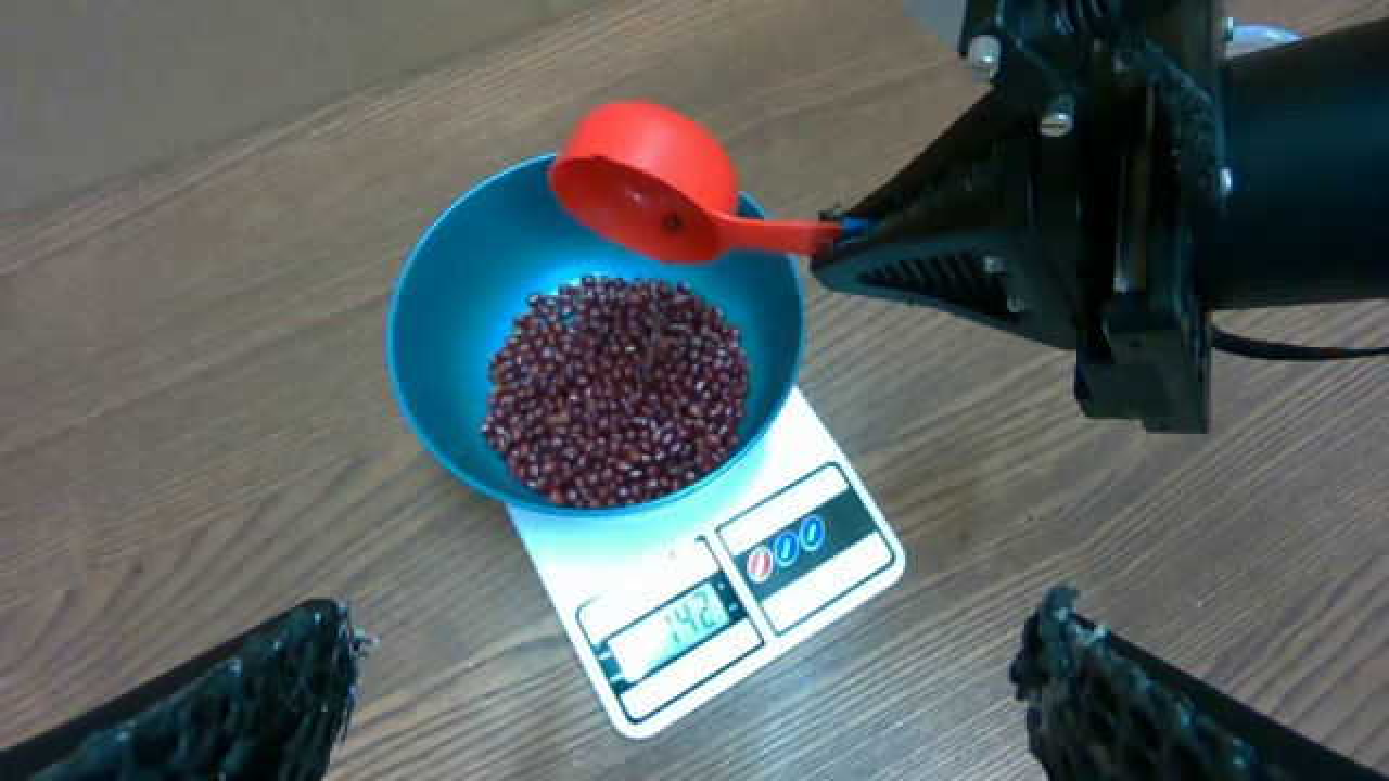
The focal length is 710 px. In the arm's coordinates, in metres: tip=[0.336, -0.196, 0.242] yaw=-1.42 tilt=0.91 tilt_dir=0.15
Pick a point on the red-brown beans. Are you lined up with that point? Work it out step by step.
Red-brown beans: at (619, 391)
Spot straight below the gripper: (690, 704)
Gap right in the picture: about -0.032 m
Gap up in the picture: about 0.127 m
Picture right, in the arm's axes = (cos(yaw), sin(yaw)) = (cos(-1.42), sin(-1.42)) = (0.150, -0.989)
Picture up, in the arm's axes = (-sin(yaw), cos(yaw)) = (0.989, 0.150)
Move = gap right * picture right + gap up * picture up = -0.032 * (0.150, -0.989) + 0.127 * (0.989, 0.150) = (0.121, 0.051) m
Goal = tip + move = (0.336, -0.196) + (0.121, 0.051) = (0.457, -0.145) m
Distance to move = sqrt(0.121^2 + 0.051^2) = 0.131 m
Lined up (within 0.02 m)? 0.131 >= 0.02, so no
